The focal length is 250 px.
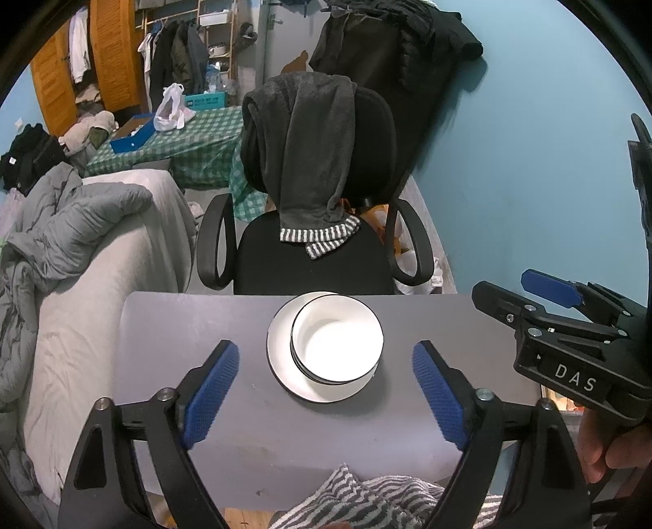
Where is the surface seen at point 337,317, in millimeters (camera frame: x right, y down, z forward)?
(15, 53, 311)

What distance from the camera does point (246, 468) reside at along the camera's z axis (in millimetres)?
292

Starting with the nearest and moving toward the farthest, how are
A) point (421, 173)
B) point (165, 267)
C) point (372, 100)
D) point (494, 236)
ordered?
point (372, 100), point (494, 236), point (165, 267), point (421, 173)

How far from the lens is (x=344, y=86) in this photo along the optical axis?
522 mm

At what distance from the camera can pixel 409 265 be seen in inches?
36.93

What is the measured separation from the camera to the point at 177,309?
1.285 feet

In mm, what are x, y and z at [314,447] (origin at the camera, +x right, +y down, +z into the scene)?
(-16, 271, 328)

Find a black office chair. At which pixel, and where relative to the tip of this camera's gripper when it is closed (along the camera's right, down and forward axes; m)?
(318, 274), offset (-0.020, -0.035, 0.602)

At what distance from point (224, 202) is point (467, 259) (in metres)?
0.808

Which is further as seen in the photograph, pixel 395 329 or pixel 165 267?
pixel 165 267

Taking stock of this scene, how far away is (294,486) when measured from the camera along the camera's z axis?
289mm

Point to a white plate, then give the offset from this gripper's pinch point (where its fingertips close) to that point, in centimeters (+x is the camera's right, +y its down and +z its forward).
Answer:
(281, 362), offset (-6.4, 9.5, 22.1)

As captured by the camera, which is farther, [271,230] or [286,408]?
[271,230]

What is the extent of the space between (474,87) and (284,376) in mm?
1028

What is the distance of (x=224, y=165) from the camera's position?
1299 millimetres

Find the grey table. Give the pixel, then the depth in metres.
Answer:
(171, 326), 0.375 metres

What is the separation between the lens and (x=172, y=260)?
0.983 m

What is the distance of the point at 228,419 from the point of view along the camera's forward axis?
12.81 inches

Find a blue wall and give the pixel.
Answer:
(530, 163)

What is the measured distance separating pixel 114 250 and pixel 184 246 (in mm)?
431

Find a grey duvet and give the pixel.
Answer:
(73, 228)

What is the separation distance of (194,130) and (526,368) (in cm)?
165.0
